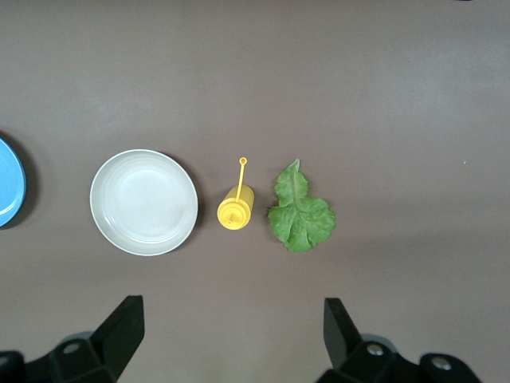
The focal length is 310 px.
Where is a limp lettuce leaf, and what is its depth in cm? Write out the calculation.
Position in the image: (300, 212)
Endpoints: (276, 181), (318, 243)
Apparent size = sqrt((318 - 276)^2 + (243 - 181)^2) = 75 px
Actual size: about 14.3 cm
Depth = focal length * actual size / apparent size = 310 * 14.3 / 75 = 59.1 cm
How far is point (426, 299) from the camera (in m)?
0.61
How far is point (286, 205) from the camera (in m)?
0.57
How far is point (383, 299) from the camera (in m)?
0.61
